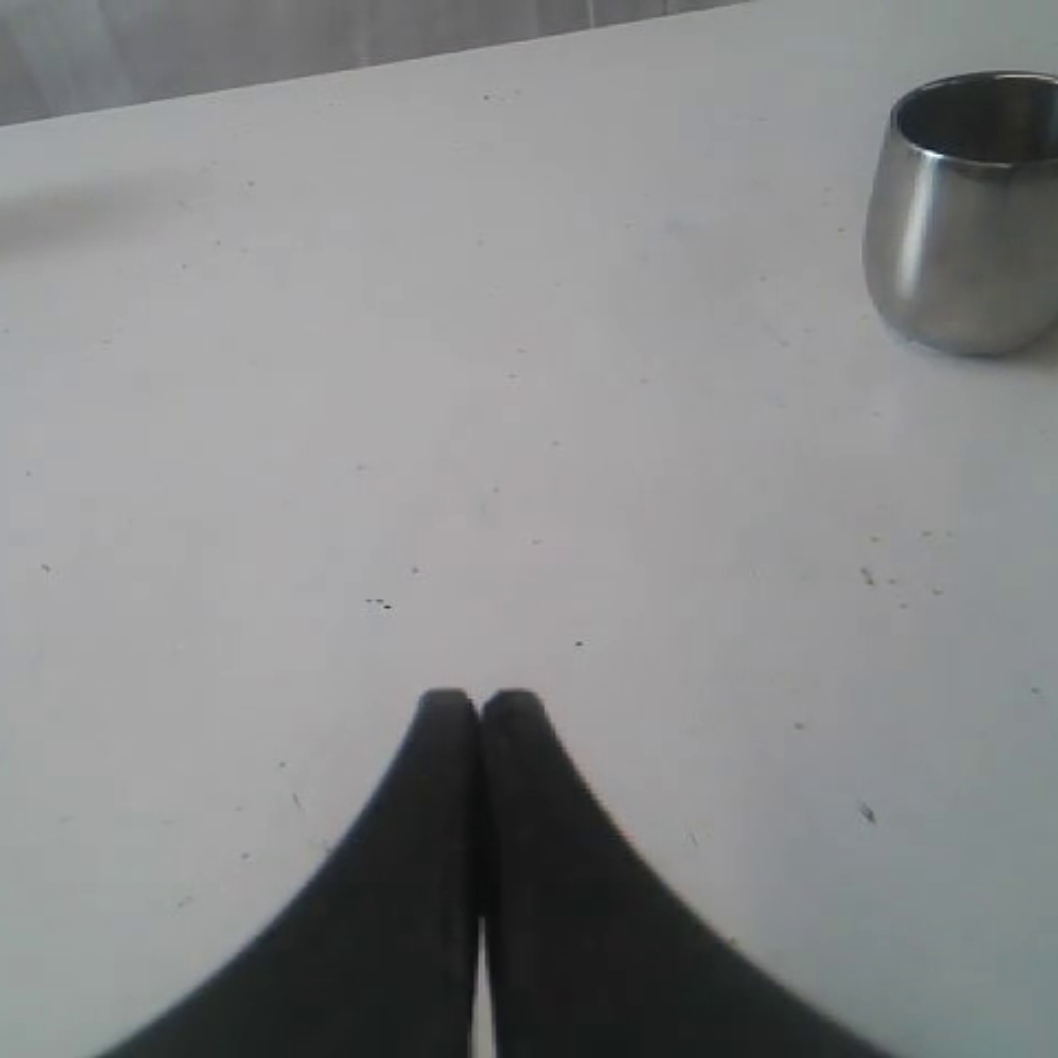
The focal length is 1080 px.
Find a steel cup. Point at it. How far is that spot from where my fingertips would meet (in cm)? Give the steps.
Where the fingertips would meet: at (478, 769), depth ≈ 12.0 cm
Steel cup: at (990, 208), depth ≈ 33.3 cm
Forward = object depth - fingertip depth = 33.3 - 12.0 = 21.3 cm
Right of the fingertips ≈ 15.8 cm
Down from the fingertips ≈ -11.5 cm
Distance = √(forward² + right² + down²) = √(21.3² + 15.8² + (-11.5)²) = 28.9 cm
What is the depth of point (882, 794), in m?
0.249
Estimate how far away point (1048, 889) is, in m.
0.228
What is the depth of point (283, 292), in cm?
48.1
